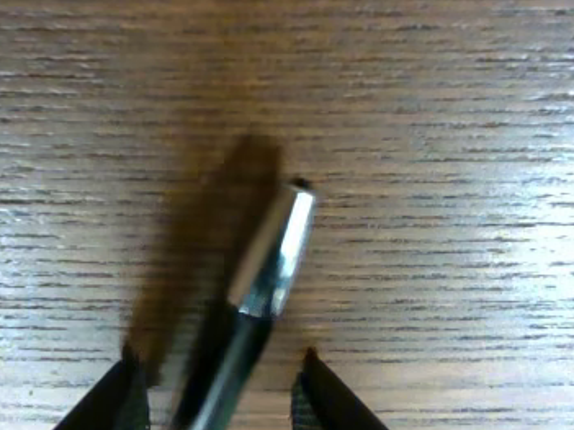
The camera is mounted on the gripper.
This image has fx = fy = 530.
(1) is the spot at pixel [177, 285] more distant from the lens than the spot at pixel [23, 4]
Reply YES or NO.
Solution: YES
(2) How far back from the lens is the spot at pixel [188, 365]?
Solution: 0.094 m
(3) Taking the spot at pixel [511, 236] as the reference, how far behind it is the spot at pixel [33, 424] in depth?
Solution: 0.021 m
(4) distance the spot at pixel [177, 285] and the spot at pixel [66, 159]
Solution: 0.027 m
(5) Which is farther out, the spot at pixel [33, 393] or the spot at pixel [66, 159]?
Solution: the spot at pixel [33, 393]
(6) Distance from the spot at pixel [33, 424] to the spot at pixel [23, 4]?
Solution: 0.084 m
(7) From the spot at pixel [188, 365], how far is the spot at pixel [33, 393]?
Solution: 0.032 m
